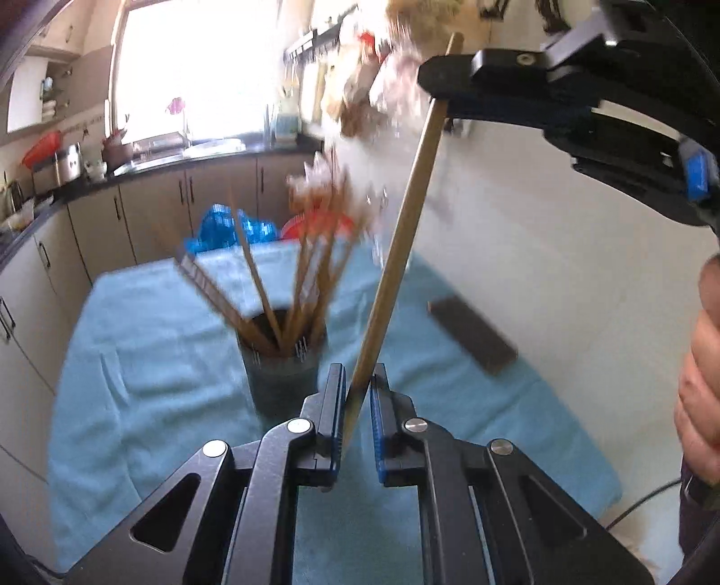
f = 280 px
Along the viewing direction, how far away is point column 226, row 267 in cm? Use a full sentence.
In camera coordinates, point column 226, row 267 has a depth of 48.0 centimeters.
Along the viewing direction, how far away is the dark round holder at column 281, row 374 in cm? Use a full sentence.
In camera coordinates, the dark round holder at column 281, row 374 has a depth of 22.5 centimeters.
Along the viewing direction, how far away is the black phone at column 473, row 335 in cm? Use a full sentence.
In camera coordinates, the black phone at column 473, row 335 has a depth of 41.6 centimeters.
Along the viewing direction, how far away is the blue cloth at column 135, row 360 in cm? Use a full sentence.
In camera coordinates, the blue cloth at column 135, row 360 has a depth of 28.3 centimeters.
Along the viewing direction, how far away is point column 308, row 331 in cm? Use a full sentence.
In camera coordinates, point column 308, row 331 has a depth of 25.9 centimeters.
